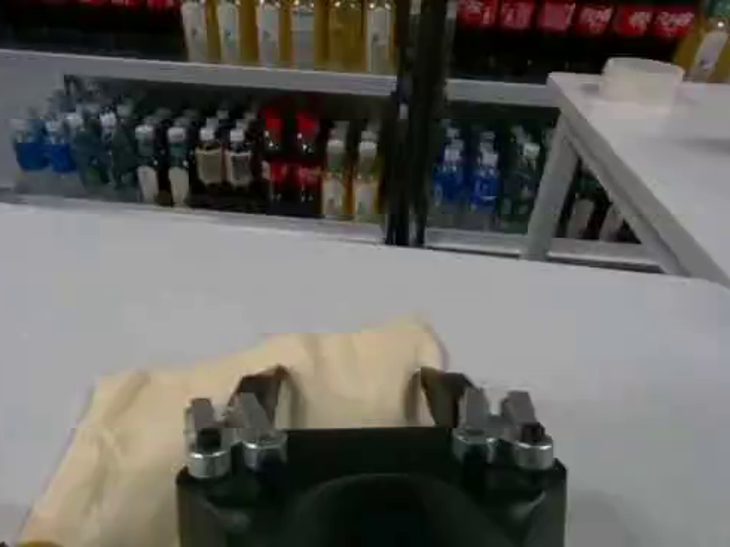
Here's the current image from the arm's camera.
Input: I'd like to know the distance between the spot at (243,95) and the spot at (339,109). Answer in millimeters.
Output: Somewhere around 212 mm.
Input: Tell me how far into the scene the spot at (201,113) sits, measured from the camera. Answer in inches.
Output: Around 42.1 in.
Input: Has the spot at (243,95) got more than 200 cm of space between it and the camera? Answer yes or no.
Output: no
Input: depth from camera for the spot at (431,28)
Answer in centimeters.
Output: It's 87.2 cm away.
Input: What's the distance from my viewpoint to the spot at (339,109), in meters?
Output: Approximately 1.060 m.
